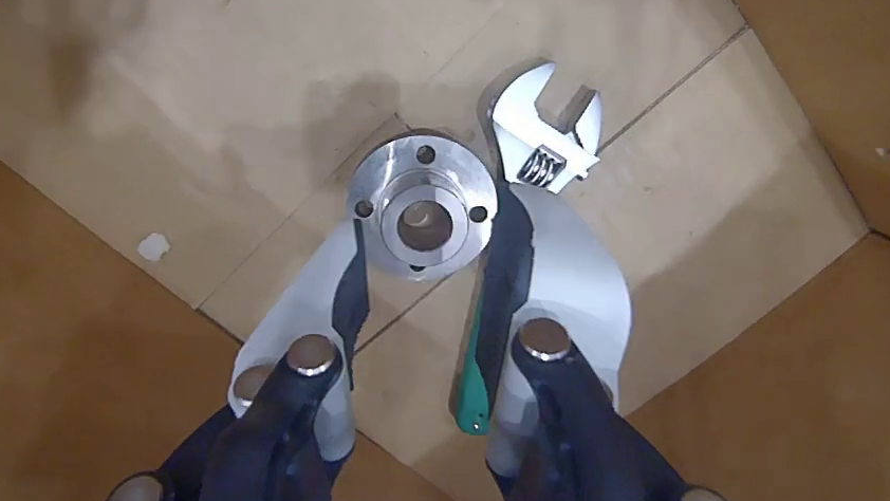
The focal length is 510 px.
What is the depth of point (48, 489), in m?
0.119
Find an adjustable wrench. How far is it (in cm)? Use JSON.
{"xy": [543, 133], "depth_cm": 17.8}
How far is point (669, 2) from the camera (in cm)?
17.0
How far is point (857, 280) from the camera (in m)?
0.200
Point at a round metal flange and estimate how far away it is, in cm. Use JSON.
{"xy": [420, 207], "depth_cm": 17.8}
